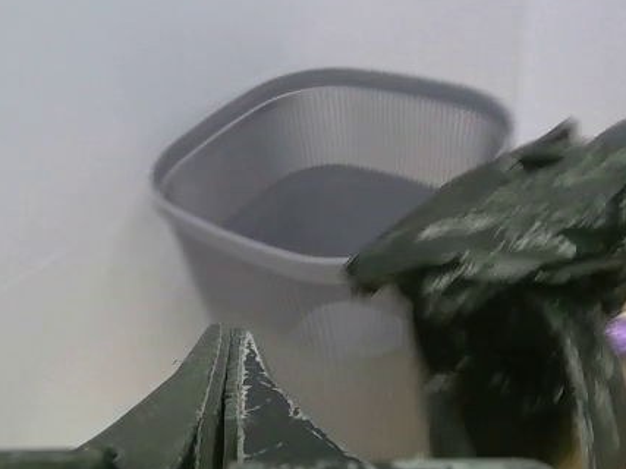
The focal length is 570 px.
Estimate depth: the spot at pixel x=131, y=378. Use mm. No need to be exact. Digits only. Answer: 576
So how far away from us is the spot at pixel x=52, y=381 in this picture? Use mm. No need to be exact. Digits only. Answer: 514
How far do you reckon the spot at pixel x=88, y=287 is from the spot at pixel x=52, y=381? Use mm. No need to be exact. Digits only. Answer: 100
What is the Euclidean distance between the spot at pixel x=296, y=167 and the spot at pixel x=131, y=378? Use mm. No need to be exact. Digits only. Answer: 279
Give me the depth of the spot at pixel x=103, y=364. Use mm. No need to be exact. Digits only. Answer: 546
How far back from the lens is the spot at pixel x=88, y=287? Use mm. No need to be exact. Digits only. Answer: 503
